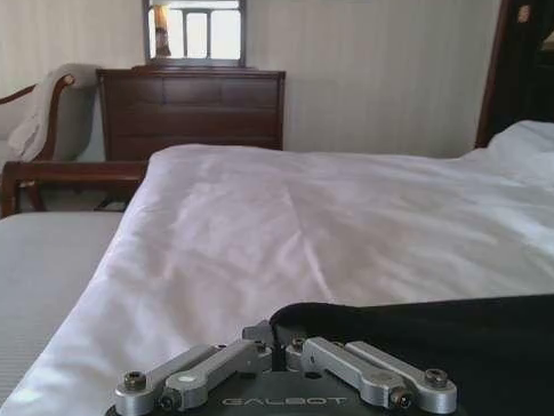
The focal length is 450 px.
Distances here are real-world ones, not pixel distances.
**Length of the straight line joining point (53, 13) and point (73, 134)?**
3.0ft

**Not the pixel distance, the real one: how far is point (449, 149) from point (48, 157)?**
9.3ft

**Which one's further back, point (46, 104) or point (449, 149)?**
Point (449, 149)

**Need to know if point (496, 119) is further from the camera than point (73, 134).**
Yes

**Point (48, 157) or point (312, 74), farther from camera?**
Point (312, 74)

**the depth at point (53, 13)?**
9.6ft

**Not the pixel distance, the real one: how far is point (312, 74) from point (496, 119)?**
4.4ft

